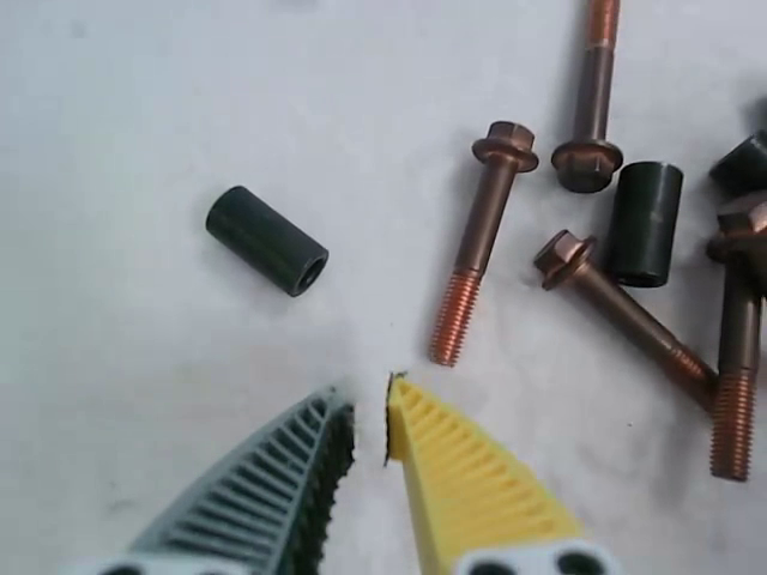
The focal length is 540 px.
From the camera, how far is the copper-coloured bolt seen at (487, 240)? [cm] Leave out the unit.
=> 17.0
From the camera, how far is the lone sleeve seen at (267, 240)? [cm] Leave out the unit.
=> 16.4
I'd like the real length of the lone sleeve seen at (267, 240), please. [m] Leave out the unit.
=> 0.039
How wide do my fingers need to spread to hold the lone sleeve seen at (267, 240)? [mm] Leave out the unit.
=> 18
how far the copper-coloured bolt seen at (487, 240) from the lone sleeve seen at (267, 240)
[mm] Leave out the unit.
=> 68
